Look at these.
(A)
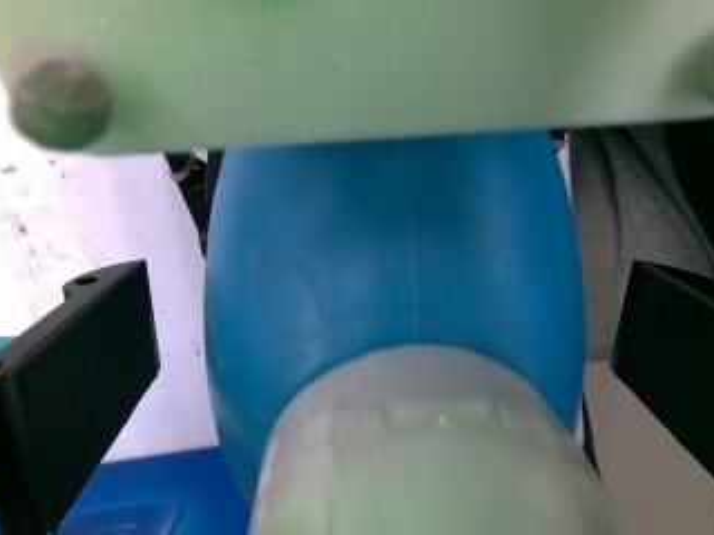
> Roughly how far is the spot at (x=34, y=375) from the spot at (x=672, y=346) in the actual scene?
~3.9 inches
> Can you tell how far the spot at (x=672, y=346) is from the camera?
~3.4 inches
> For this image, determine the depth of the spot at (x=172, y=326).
~10.8 inches
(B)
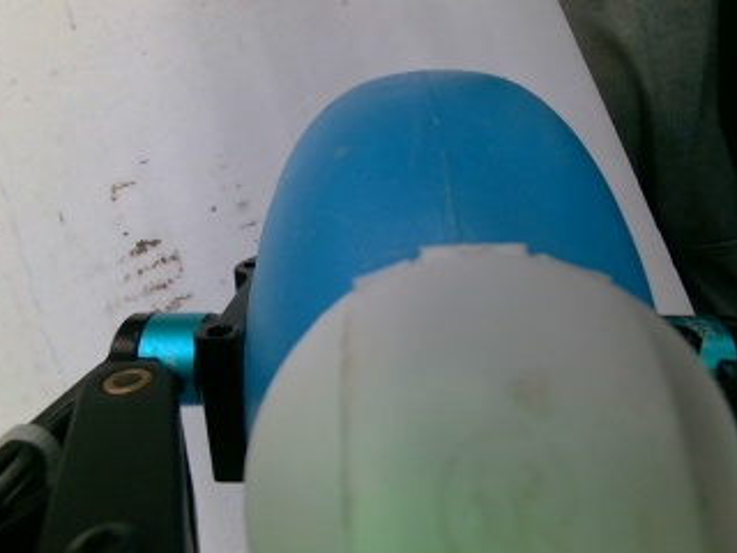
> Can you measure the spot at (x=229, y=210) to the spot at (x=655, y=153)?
~11.0 inches
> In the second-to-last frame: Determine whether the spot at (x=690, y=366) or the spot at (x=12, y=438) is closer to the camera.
the spot at (x=12, y=438)
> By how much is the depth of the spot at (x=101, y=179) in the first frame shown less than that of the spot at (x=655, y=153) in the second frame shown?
3.3 inches
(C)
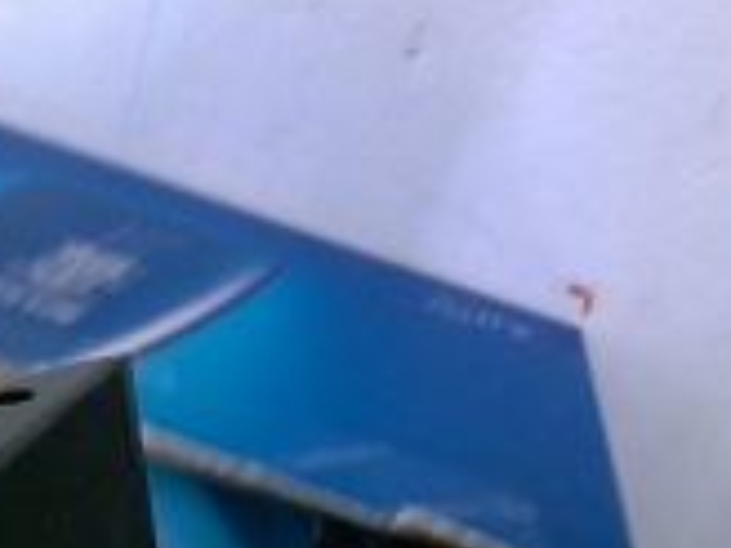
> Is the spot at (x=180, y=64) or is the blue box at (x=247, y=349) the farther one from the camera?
the spot at (x=180, y=64)
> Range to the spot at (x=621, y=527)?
~7.0 inches
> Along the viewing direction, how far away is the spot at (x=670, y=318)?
~12.1 inches
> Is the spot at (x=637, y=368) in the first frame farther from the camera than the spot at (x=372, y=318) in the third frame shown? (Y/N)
N
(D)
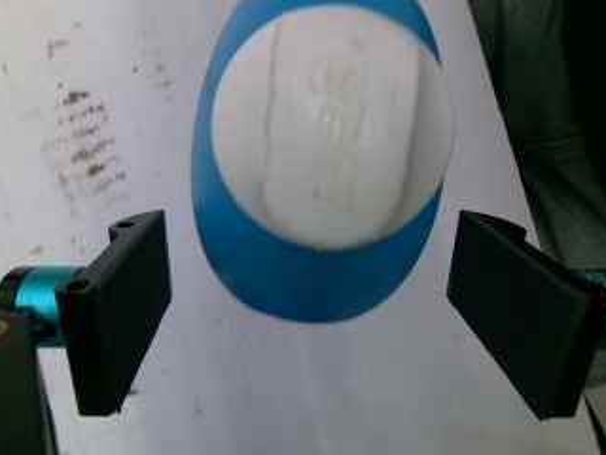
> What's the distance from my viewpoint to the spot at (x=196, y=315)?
~9.5 inches
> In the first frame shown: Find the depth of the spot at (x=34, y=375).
~2.5 inches
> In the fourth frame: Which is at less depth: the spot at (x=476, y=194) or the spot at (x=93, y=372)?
the spot at (x=93, y=372)
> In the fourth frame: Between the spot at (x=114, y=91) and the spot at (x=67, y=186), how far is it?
~2.5 inches
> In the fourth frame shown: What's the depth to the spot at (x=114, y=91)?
~9.4 inches
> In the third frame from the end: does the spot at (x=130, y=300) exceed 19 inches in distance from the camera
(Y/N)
N
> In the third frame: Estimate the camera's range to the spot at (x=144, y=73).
~12.3 inches
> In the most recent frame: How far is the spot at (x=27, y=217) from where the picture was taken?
~9.3 inches
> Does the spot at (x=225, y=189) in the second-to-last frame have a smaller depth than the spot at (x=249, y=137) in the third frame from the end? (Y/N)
N
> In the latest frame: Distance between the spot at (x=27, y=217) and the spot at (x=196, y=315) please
~4.7 inches
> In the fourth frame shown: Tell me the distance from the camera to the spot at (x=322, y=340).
~9.6 inches
